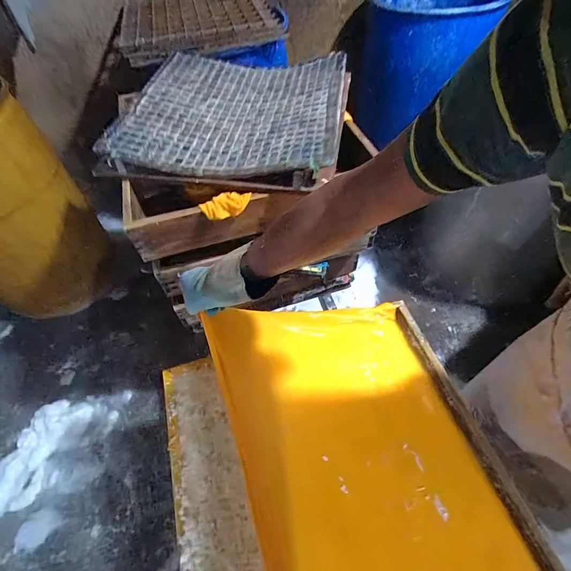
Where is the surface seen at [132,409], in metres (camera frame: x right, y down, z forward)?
(-0.615, 0.497, 1.323)

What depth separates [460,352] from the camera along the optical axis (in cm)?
140.4

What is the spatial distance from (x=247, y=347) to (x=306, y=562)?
0.352 m

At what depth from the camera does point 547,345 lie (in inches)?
21.94

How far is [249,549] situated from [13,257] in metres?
1.359

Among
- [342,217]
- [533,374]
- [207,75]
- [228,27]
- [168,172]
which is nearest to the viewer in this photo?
[342,217]

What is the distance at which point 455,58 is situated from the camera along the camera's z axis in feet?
4.370

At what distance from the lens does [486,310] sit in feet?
4.874

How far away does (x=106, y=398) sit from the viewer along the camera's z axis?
4.379ft

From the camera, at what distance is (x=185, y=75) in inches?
33.76

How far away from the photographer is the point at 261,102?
0.829 meters

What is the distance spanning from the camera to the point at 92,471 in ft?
3.896

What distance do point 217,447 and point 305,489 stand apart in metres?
0.173

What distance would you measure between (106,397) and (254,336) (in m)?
0.998

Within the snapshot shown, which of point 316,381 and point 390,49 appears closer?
point 316,381

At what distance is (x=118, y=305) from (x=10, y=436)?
63.2cm

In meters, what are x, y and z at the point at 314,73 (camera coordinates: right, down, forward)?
(0.074, -0.549, 0.853)

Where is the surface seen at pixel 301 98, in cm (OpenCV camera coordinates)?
(3.8, -45.1, 79.5)

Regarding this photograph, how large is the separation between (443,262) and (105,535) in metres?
1.719

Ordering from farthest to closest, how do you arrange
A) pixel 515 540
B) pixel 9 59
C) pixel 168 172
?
pixel 9 59 → pixel 168 172 → pixel 515 540

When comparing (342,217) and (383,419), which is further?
(383,419)

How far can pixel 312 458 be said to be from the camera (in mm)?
573

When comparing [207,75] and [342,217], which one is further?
[207,75]
